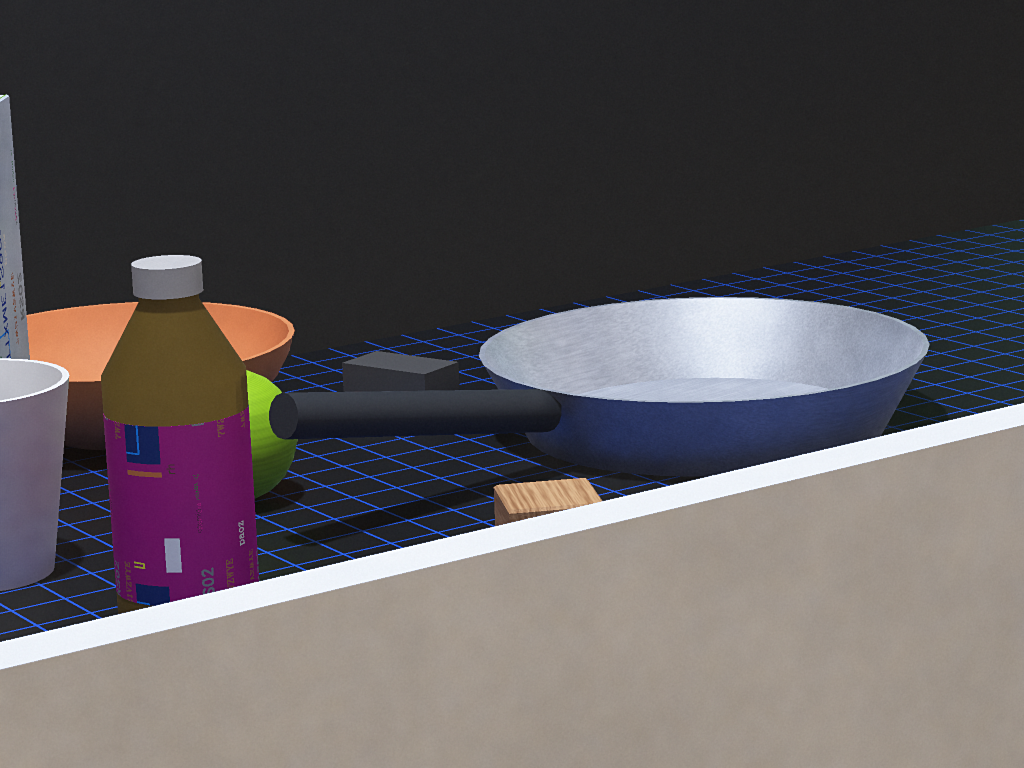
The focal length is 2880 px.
1. distance from camera to point (x=503, y=414)?
about 1.43 m
2. distance from camera to the pan at pixel (x=658, y=369)?
about 1.64 m
3. distance from camera to the bottle at pixel (x=177, y=445)?
about 1.22 m
4. distance from camera to point (x=65, y=336)?
about 1.65 m
5. distance from camera to point (x=611, y=396)?
about 1.61 m
6. distance from camera to point (x=656, y=306)?
about 1.65 m
7. How far from the camera would you say point (x=876, y=321) is?
about 1.59 m
